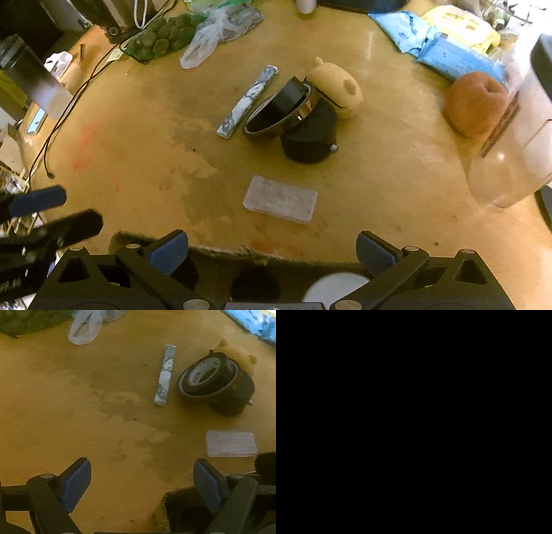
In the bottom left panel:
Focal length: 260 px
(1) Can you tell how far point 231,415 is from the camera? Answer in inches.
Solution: 13.0 inches
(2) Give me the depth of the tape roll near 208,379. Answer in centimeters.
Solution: 29.9 centimeters
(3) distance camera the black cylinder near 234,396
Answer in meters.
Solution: 0.299 meters
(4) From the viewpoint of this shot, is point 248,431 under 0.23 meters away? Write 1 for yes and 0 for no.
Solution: 0
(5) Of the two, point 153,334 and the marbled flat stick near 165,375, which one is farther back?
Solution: point 153,334
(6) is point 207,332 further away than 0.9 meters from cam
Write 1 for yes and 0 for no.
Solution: 0
